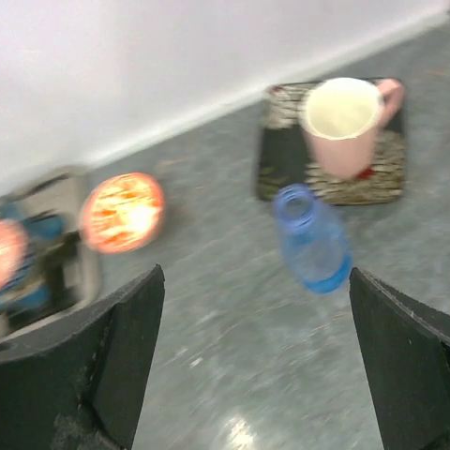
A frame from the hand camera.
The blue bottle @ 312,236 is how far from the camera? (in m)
0.279 m
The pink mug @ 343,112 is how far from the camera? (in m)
0.416 m
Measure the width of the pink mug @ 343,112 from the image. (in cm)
8.8 cm
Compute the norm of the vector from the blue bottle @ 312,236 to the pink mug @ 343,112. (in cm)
20.1 cm
